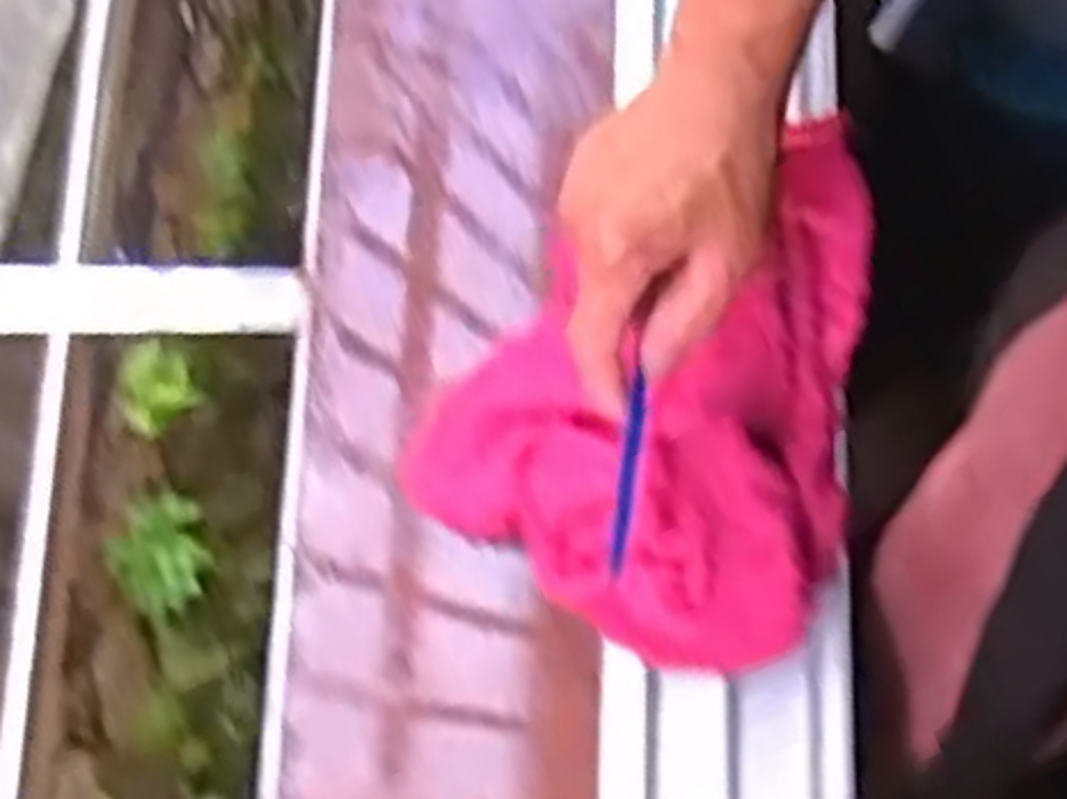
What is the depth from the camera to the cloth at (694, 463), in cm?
65.1
